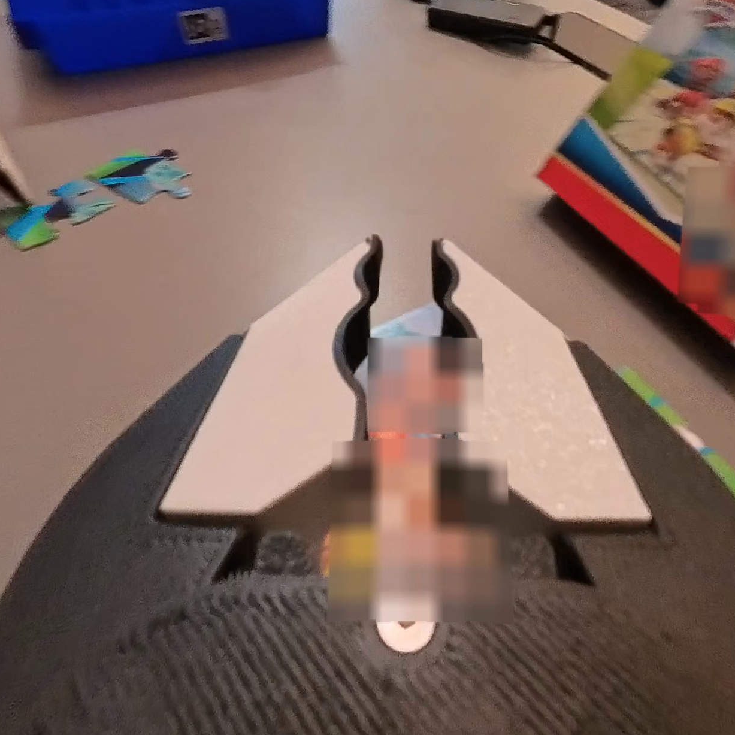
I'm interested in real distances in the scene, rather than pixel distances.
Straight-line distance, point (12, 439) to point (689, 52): 41 cm.
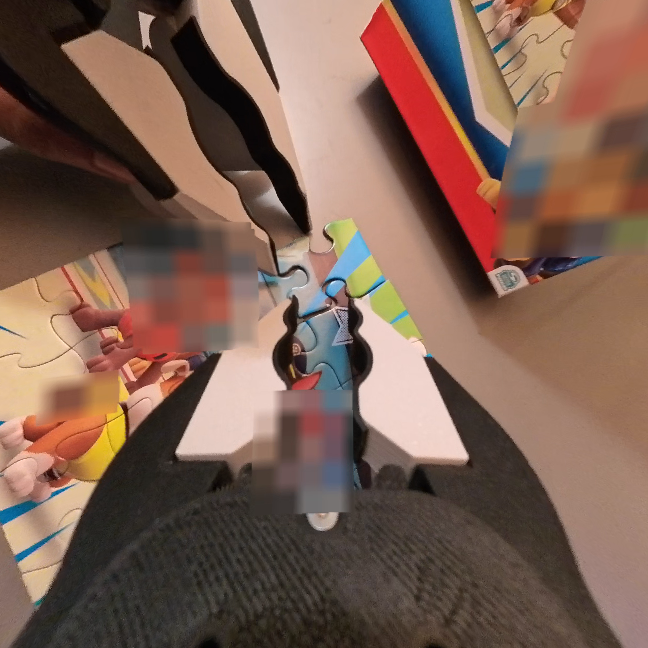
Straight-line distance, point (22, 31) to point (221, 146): 8 cm.
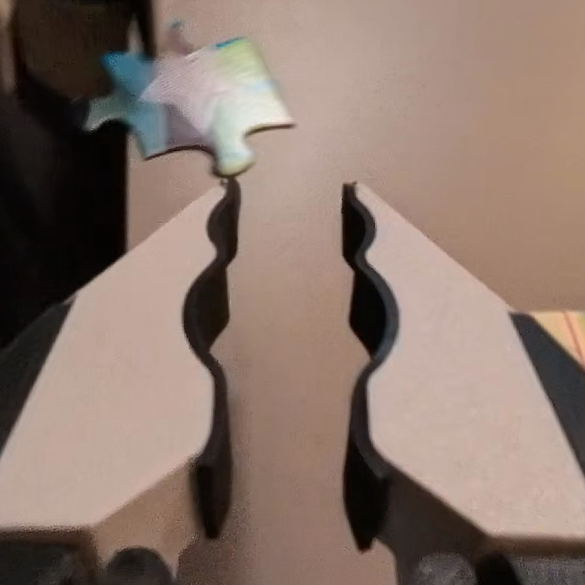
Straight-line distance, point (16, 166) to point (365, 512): 20 cm.
